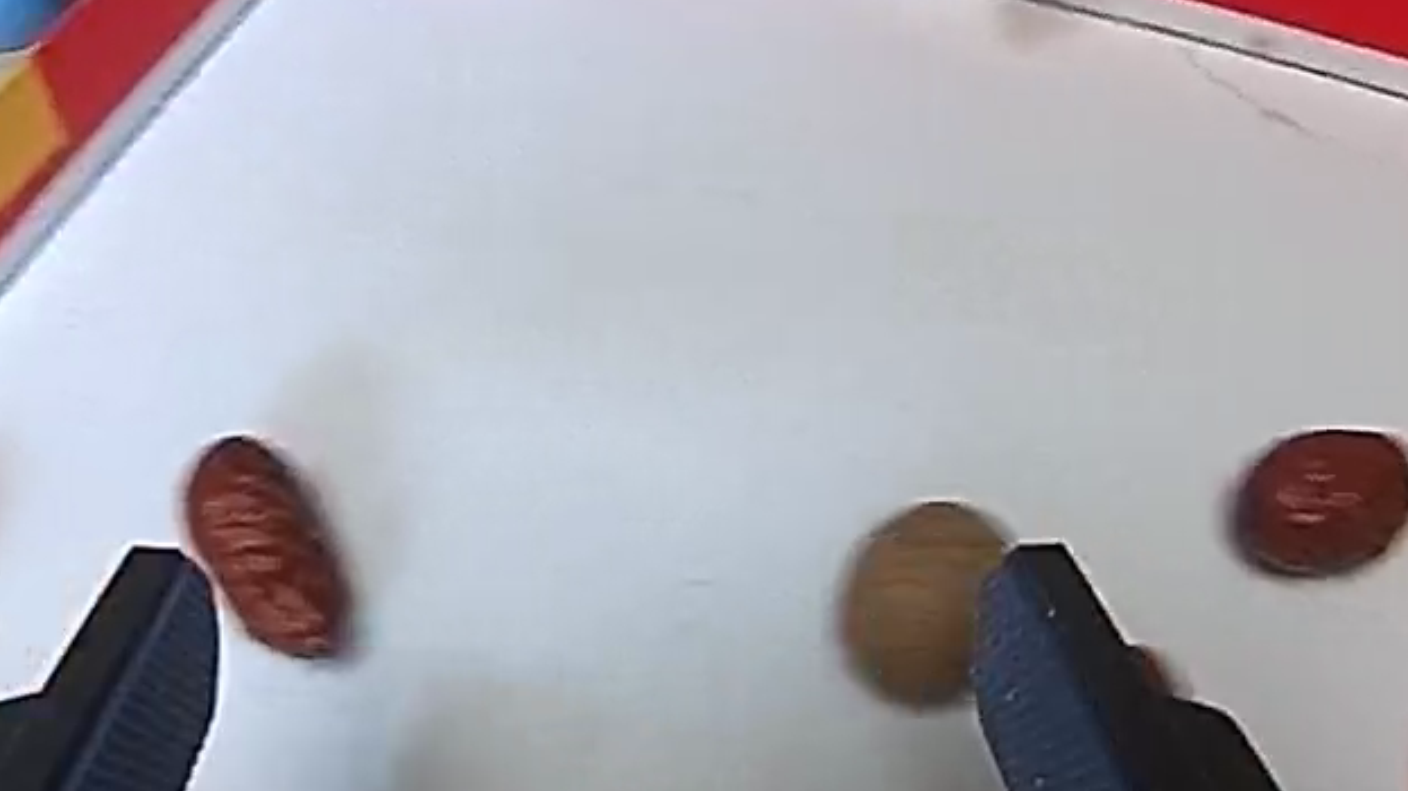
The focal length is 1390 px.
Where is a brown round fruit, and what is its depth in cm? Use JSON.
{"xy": [911, 590], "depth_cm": 15.1}
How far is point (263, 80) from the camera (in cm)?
25.3
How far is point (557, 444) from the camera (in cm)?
19.1
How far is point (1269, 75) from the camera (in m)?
0.243
